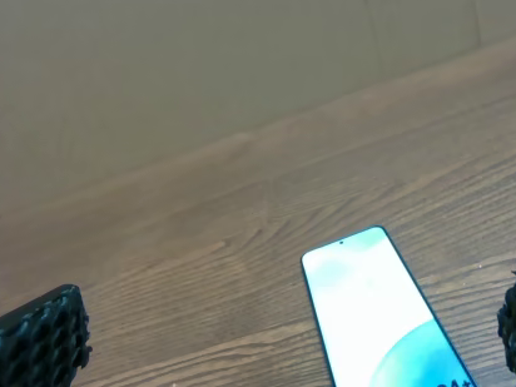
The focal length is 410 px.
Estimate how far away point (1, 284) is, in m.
0.486
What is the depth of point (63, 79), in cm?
58.2
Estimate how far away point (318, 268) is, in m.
0.325
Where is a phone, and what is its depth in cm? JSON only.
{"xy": [388, 348], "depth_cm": 24.7}
